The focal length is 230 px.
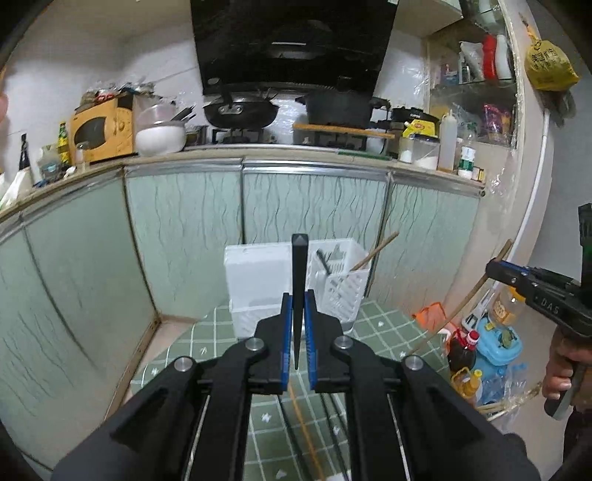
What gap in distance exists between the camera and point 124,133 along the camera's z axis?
69.2 centimetres

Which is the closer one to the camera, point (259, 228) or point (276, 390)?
point (276, 390)

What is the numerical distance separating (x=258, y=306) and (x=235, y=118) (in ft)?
2.324

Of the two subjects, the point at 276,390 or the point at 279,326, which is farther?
the point at 279,326

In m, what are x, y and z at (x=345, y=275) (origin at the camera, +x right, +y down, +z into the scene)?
(0.081, 0.049, 0.367)

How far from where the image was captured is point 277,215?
698mm

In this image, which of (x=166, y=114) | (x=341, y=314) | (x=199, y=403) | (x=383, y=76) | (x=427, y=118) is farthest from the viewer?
(x=383, y=76)

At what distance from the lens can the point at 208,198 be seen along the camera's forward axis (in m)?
0.666

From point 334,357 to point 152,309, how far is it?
106.1 centimetres

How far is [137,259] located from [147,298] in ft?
0.618

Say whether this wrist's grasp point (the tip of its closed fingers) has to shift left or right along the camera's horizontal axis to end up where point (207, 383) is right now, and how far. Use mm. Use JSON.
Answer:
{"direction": "left", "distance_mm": 30}

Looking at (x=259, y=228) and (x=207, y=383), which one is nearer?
(x=207, y=383)

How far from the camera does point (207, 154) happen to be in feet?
1.991

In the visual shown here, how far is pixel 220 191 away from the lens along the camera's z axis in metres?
0.657

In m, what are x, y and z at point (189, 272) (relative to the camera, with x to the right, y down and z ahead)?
(-0.397, 0.101, 0.786)

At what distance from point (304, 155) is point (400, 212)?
35.5 cm

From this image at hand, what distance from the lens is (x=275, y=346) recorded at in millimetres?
81

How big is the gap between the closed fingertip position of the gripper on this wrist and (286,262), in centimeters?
22.3

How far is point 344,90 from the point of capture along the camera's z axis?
77.0 cm

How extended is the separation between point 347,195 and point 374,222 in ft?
0.431

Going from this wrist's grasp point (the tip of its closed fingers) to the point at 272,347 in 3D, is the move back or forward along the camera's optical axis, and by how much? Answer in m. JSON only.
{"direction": "back", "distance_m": 0.050}

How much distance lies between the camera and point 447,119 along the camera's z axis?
618 mm

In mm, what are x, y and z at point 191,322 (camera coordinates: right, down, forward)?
(-471, 350, 913)

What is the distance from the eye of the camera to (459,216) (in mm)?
693

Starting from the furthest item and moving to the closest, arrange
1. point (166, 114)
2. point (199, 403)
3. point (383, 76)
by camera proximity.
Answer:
point (383, 76)
point (166, 114)
point (199, 403)

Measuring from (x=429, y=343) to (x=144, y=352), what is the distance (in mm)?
1041

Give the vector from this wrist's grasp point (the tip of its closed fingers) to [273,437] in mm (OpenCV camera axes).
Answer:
(-32, 248, 114)
